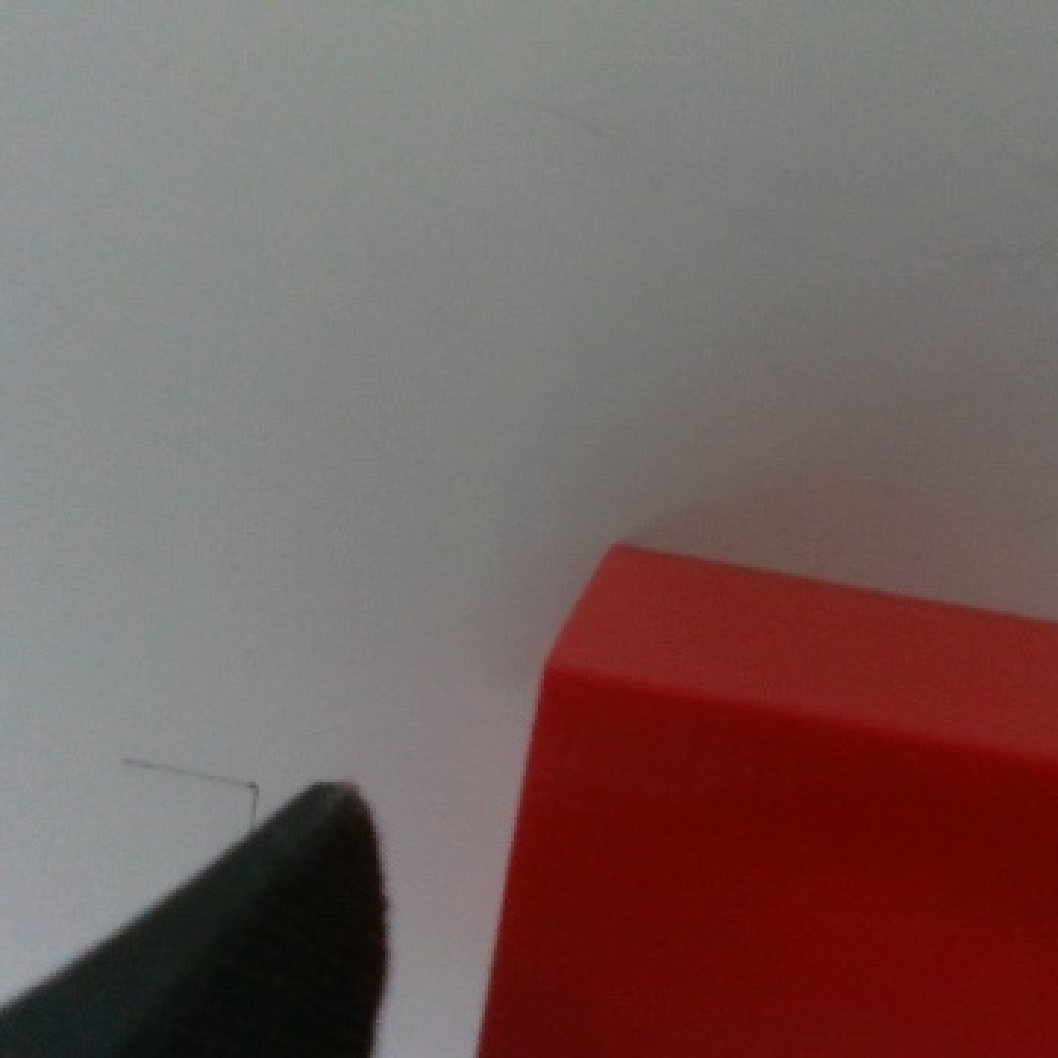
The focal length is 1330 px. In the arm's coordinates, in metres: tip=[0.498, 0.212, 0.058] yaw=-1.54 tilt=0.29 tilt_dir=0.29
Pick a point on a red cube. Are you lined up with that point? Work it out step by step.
Red cube: at (853, 794)
Where the gripper would land: (780, 881)
Gap right in the image ~ 0.005 m
Gap up in the image ~ 0.013 m
Image right, in the arm's axes = (cos(yaw), sin(yaw)) = (cos(-1.54), sin(-1.54)) = (0.031, -1.000)
Image up, in the arm's axes = (-sin(yaw), cos(yaw)) = (1.000, 0.031)
Move = gap right * image right + gap up * image up = 0.005 * (0.031, -1.000) + 0.013 * (1.000, 0.031) = (0.013, -0.005) m
New position = tip + move = (0.498, 0.212) + (0.013, -0.005) = (0.511, 0.207) m
Length of the move = sqrt(0.013**2 + (-0.005)**2) = 0.014 m
Lined up (within 0.02 m)? 0.014 < 0.02, so yes
